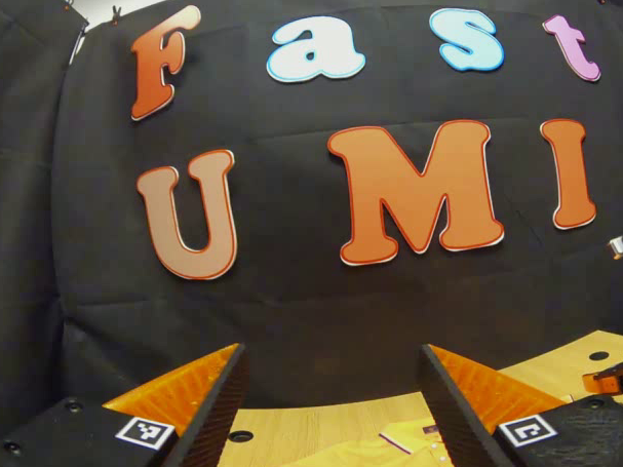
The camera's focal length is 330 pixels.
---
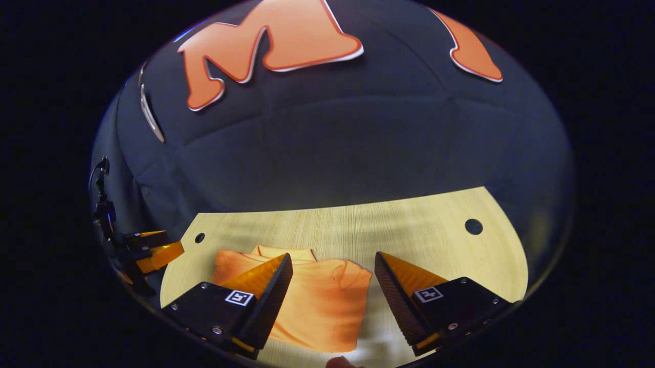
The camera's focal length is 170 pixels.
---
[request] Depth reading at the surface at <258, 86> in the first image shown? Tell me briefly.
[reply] Depth: 69.4 centimeters.
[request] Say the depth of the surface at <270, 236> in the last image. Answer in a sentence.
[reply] I'd estimate 40.9 centimeters.
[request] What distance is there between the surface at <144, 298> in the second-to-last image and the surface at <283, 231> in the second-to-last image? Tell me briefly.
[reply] Looks like 39.5 centimeters.
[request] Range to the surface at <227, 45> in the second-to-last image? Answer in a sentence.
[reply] The depth is 70.1 centimeters.
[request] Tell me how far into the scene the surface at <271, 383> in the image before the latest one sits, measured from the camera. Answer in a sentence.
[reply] It's 69.4 centimeters away.
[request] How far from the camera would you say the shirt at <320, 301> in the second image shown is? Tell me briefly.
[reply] Roughly 23.1 centimeters.
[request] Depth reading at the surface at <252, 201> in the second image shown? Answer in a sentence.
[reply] The camera is 46.9 centimeters from the surface at <252, 201> in the second image shown.
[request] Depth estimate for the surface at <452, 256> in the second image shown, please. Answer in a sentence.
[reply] It's 24.3 centimeters away.
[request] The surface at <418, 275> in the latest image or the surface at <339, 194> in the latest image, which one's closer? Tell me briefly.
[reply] Should be the surface at <418, 275> in the latest image.
